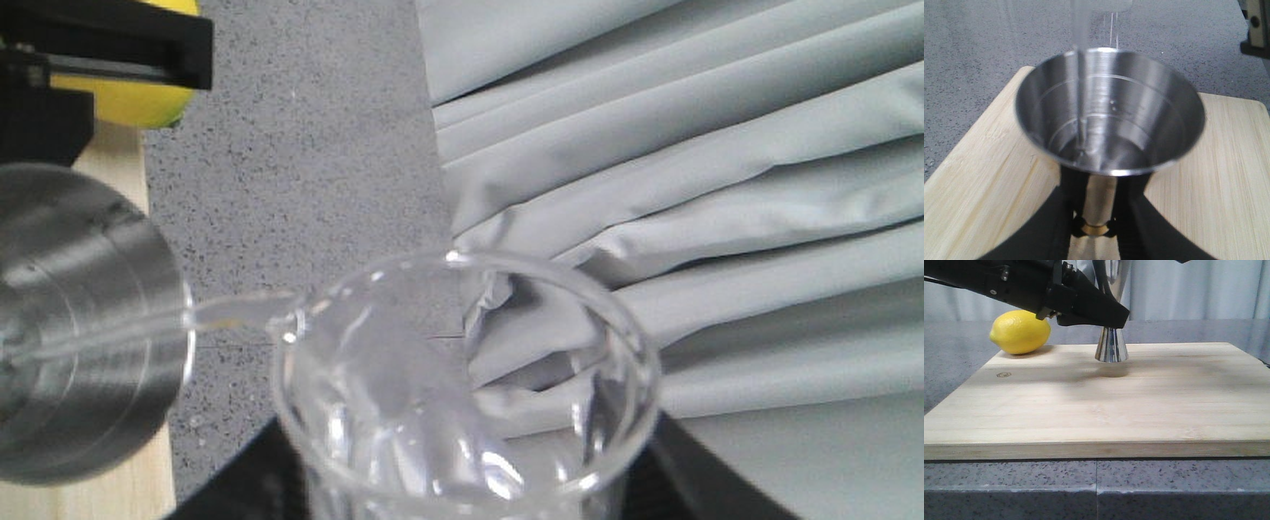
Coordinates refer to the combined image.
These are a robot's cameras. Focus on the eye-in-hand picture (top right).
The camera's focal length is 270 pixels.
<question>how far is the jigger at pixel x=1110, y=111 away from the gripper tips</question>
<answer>~43mm</answer>
